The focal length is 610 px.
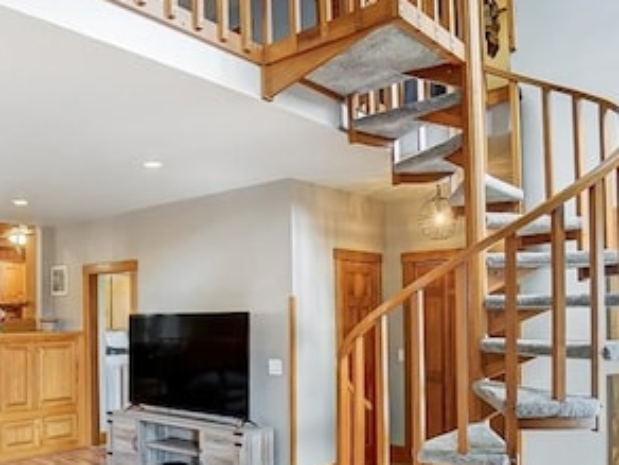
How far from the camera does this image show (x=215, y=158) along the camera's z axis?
4.51 meters

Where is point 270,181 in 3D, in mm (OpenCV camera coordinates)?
(-368, -415, 5336)

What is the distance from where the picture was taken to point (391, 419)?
6.29m

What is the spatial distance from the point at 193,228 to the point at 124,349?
191cm

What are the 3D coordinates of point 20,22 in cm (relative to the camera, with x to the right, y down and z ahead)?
(-115, -83, 237)

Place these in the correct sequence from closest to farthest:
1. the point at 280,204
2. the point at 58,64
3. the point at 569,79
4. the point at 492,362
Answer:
the point at 58,64
the point at 492,362
the point at 569,79
the point at 280,204

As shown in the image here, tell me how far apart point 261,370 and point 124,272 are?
2151 millimetres

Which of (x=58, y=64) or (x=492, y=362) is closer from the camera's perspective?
(x=58, y=64)

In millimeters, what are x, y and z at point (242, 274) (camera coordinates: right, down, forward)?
(-614, 383, 5439)

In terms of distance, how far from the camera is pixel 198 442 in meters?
5.16

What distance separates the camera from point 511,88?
4341 mm

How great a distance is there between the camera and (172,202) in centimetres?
600

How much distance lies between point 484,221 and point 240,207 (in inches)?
103

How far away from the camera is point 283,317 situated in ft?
16.8

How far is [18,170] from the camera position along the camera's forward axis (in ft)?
14.8

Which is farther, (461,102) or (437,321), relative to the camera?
(437,321)

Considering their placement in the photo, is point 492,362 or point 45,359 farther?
point 45,359

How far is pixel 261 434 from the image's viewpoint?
481 centimetres

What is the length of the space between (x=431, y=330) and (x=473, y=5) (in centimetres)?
324

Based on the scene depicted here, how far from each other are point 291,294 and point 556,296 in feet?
8.56

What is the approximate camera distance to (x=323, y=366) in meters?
5.32

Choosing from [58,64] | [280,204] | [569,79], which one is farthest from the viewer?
[280,204]

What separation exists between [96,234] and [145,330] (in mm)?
1682
